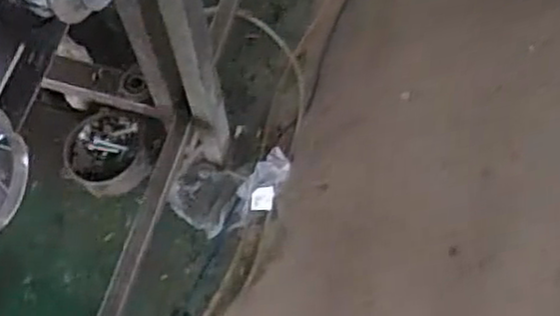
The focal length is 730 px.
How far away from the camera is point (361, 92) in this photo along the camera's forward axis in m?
1.584

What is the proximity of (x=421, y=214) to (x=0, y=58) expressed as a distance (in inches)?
36.39

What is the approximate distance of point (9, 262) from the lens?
1.390 metres

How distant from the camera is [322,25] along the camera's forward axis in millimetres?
1592

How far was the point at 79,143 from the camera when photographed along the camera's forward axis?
1.343 m

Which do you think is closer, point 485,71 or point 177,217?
point 177,217

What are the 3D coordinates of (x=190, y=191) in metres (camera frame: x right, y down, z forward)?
(-0.173, 0.065, 1.401)

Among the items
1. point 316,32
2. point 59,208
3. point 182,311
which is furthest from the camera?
point 316,32

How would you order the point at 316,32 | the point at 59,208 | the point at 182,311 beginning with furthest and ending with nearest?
1. the point at 316,32
2. the point at 59,208
3. the point at 182,311

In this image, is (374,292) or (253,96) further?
(253,96)

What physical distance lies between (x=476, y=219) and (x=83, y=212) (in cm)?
75.8

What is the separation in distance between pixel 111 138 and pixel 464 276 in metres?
0.701

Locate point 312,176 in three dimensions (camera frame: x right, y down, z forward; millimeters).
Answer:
(65, 36, 1421)

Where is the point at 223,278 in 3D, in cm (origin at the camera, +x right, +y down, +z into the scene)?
(-10.6, 22.4, 134.7)

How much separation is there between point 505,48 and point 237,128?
620mm

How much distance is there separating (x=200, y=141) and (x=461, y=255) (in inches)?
21.20

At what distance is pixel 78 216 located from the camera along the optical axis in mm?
1436

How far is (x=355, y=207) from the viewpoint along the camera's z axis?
134.1cm

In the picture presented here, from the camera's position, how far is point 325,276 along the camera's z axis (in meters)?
1.317

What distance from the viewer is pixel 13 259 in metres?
1.395

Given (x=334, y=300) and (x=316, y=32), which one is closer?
(x=334, y=300)

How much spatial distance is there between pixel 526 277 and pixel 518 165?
0.256m

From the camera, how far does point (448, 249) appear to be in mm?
1338
